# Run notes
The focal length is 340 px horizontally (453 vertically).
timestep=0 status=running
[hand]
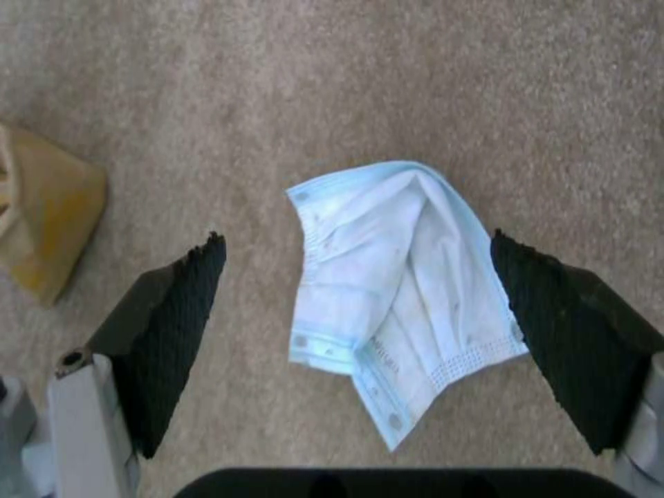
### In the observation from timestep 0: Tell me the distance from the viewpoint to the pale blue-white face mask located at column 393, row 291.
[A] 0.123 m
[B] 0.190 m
B

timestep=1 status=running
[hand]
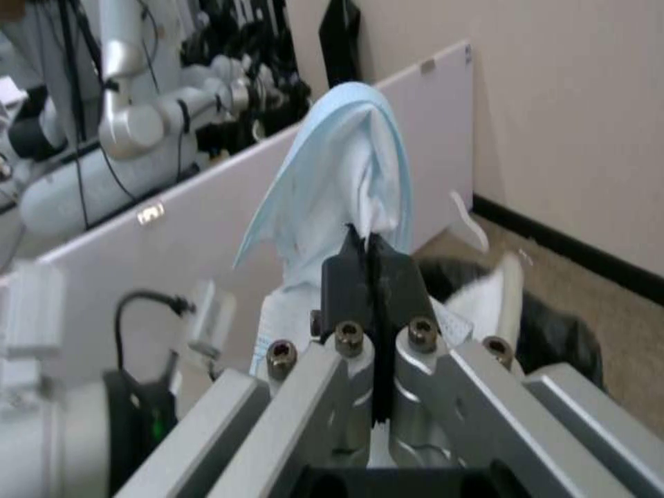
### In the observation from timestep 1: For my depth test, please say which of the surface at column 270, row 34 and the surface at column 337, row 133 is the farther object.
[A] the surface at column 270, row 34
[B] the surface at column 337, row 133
A

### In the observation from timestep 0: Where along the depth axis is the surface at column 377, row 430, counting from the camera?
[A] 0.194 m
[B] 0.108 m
A

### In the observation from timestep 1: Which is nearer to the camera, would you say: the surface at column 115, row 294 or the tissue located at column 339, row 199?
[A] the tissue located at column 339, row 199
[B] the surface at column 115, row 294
A

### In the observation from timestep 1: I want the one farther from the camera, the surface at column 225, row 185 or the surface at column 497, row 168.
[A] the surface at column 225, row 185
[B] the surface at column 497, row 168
B

